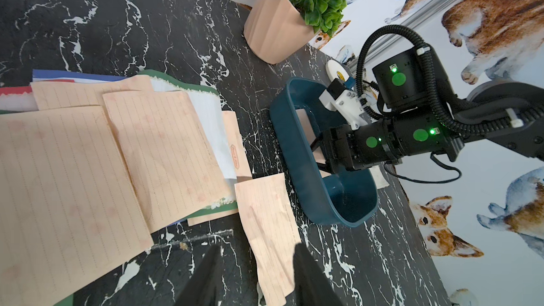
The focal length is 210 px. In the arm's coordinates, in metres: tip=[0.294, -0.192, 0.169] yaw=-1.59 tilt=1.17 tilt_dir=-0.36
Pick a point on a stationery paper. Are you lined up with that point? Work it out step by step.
Stationery paper: pixel (53, 225)
Spot straight below the gripper: (154, 271)
Gap right in the picture ≈ -0.082 m
Gap up in the picture ≈ 0.024 m
Picture right, in the arm's axes = (cos(yaw), sin(yaw)) = (cos(-1.59), sin(-1.59)) = (-0.019, -1.000)
Picture up, in the arm's axes = (-sin(yaw), cos(yaw)) = (1.000, -0.019)
Move = gap right × picture right + gap up × picture up = -0.082 × (-0.019, -1.000) + 0.024 × (1.000, -0.019) = (0.026, 0.082) m
Target = tip + move = (0.294, -0.192) + (0.026, 0.082) = (0.320, -0.110) m
Length of the move = √(0.026² + 0.082²) = 0.086 m
Lined up (within 0.02 m)? 0.086 ≥ 0.02, so no
